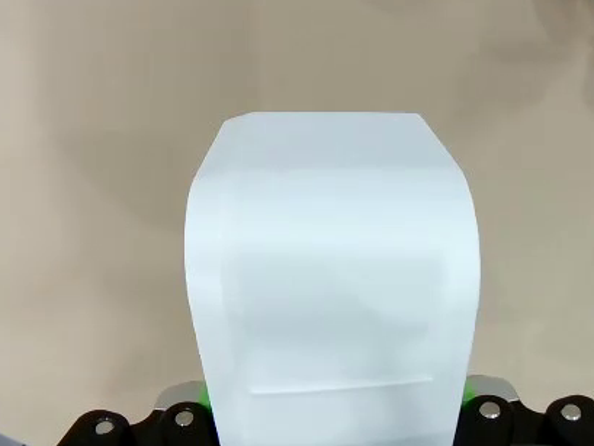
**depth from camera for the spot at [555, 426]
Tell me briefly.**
Approximately 0.097 metres.

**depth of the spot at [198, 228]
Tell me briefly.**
The depth is 0.083 metres.

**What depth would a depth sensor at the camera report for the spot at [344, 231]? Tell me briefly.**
It's roughly 0.081 metres from the lens.

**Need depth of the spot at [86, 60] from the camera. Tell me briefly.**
0.200 metres, roughly.

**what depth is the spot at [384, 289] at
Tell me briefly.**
Around 0.084 metres.

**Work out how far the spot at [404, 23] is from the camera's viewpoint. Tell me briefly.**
It's 0.195 metres away.

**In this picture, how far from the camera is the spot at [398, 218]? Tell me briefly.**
Approximately 0.082 metres.

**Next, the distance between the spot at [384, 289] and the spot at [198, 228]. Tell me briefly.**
I get 0.032 metres.

